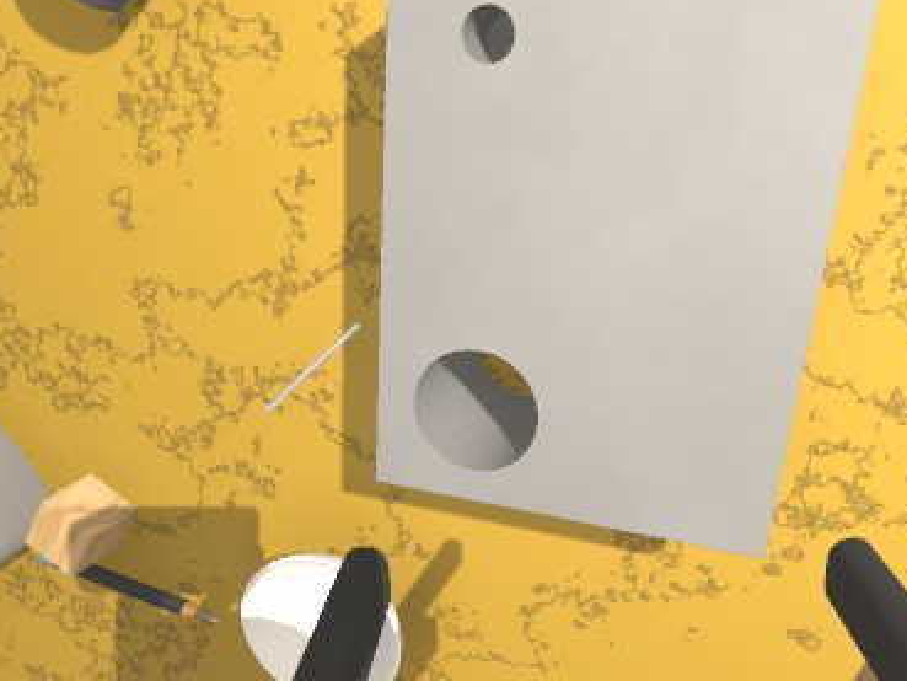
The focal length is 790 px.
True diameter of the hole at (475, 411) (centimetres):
4.6
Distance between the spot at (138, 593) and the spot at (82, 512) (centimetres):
6.0
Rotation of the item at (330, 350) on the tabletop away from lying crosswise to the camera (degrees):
44
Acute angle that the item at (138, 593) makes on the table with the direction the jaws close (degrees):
15
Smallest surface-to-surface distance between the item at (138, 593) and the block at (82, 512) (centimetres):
1.5
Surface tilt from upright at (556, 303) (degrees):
90
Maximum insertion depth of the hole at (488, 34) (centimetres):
2.7
